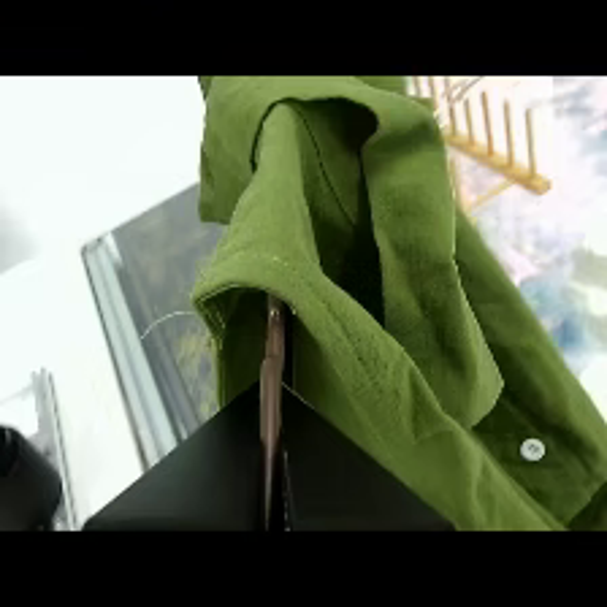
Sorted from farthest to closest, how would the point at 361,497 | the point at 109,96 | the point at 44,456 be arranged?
the point at 109,96
the point at 44,456
the point at 361,497

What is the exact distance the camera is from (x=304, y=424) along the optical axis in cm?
12.9

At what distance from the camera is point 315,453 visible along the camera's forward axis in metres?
0.115

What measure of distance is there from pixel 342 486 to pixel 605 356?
0.531 meters

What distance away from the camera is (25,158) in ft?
3.509

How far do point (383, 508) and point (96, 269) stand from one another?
39.00 inches

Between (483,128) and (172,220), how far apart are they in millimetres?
508

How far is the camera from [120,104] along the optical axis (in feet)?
3.432

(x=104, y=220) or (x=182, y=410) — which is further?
(x=104, y=220)

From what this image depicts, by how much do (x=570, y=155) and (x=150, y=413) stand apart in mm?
603

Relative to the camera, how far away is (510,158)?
0.806m

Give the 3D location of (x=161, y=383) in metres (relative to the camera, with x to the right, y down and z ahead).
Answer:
(-0.125, 0.058, 0.759)

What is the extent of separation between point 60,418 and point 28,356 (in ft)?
0.582

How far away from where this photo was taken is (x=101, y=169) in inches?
43.66

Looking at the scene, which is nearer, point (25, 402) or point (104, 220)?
point (25, 402)

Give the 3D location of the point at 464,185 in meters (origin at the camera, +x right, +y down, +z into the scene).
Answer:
(0.263, -0.197, 0.812)

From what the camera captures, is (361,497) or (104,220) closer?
(361,497)

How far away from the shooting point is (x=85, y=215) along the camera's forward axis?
3.783 feet

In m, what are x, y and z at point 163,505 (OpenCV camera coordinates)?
(-0.016, 0.028, 0.103)

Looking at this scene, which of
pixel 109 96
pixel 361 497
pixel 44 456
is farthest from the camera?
pixel 109 96

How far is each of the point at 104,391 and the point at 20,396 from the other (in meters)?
0.142

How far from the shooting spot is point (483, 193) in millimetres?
785

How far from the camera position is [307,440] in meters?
0.121
